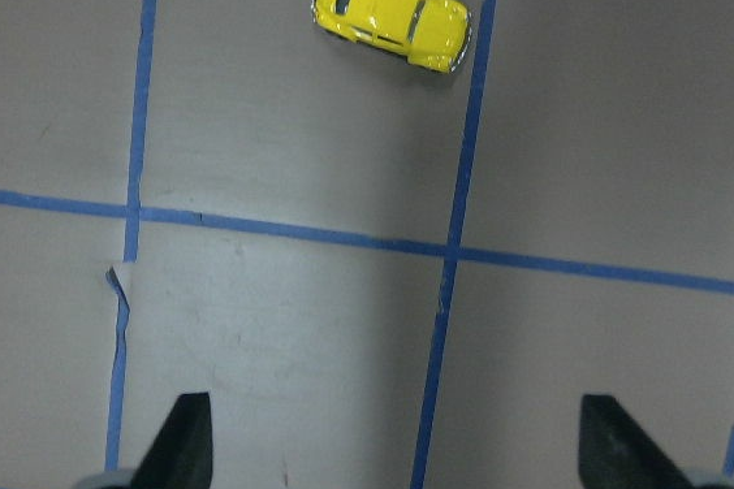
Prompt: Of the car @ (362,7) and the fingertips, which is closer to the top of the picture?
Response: the car @ (362,7)

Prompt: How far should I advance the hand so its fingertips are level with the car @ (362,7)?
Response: 26.0 cm

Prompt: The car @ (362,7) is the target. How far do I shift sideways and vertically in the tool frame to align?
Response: left by 0.3 cm, up by 15.2 cm

